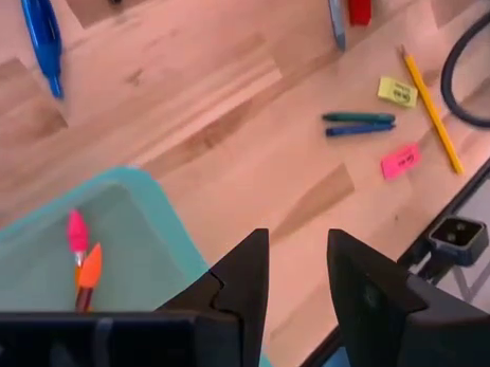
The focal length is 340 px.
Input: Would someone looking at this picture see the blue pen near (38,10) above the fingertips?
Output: Yes.
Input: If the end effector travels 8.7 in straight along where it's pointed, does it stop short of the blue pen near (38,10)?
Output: no
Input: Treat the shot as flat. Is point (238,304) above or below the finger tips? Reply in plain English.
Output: In the shot, point (238,304) is below the finger tips.
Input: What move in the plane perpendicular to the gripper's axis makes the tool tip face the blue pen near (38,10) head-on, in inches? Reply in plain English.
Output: You'd go 6 in left and 3 in up.
